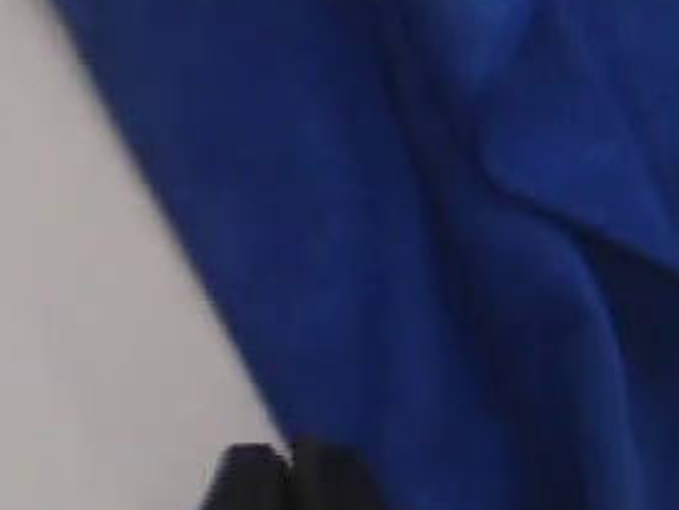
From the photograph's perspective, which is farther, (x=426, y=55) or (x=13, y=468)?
(x=426, y=55)

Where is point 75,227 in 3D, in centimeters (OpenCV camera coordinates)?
(-6.7, -0.7, 30.7)

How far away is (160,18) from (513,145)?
10.0 cm

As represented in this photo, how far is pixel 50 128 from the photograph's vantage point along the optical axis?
313mm

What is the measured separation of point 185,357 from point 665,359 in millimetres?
124

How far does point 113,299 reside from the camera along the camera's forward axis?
0.30 metres

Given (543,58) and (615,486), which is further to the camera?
(543,58)

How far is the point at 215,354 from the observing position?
0.31m

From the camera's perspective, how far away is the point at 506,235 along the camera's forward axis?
0.32m

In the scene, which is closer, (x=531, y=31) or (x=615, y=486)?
(x=615, y=486)

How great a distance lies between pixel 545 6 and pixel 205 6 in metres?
0.10

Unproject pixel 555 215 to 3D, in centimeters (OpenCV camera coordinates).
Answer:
(5.6, -1.0, 32.2)

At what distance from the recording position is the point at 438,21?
337 mm

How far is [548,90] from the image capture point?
339 mm

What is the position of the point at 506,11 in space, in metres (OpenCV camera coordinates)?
(0.047, -0.068, 0.344)

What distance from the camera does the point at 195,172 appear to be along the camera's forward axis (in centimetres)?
31.5

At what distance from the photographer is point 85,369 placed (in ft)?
0.97

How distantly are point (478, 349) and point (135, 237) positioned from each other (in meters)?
0.09

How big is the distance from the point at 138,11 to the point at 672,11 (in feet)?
0.52

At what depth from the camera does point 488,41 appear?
33.8 cm

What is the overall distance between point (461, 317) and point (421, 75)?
6.7 centimetres
